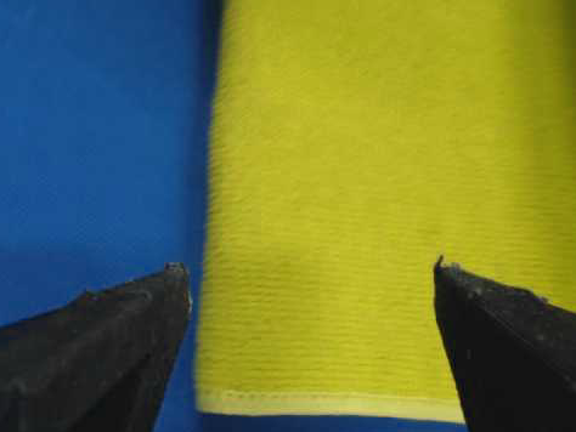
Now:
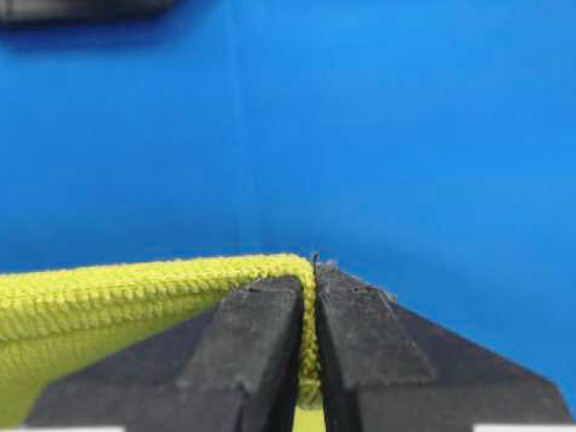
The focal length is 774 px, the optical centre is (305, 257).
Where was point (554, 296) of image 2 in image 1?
out of view
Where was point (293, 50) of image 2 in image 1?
out of view
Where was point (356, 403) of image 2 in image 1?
on the gripper
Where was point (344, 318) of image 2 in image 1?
on the gripper
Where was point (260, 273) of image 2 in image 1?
moved
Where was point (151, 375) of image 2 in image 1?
on the gripper
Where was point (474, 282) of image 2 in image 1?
out of view
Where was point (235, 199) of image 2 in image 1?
out of view
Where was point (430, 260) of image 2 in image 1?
out of view
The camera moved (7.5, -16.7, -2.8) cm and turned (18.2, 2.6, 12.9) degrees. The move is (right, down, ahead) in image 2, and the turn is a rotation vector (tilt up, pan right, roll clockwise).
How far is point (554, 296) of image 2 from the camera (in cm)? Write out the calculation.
In image 1: out of view, so can't triangulate
Depth ≈ 36.0 cm
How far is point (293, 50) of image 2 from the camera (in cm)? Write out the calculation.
In image 1: out of view, so can't triangulate
Depth ≈ 42.9 cm
